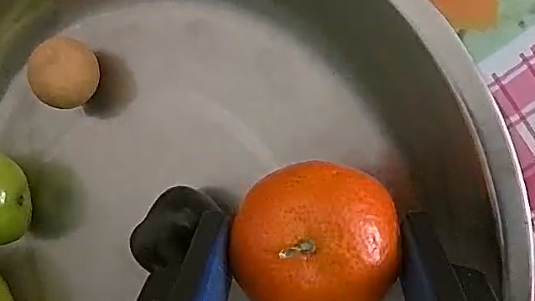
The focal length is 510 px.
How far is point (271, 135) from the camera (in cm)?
15.3
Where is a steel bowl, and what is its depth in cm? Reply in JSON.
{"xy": [254, 38], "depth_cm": 15.6}
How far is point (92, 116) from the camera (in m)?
0.17
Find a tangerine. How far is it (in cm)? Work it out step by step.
Location: (314, 250)
Edge pixels: (229, 247), (398, 247)
Size in the image = 398 - 229 = 169 px
Physical size: about 3.6 cm
Depth = focal length * physical size / size in the image = 510 * 3.6 / 169 = 10.9 cm
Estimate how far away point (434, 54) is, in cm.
11.3
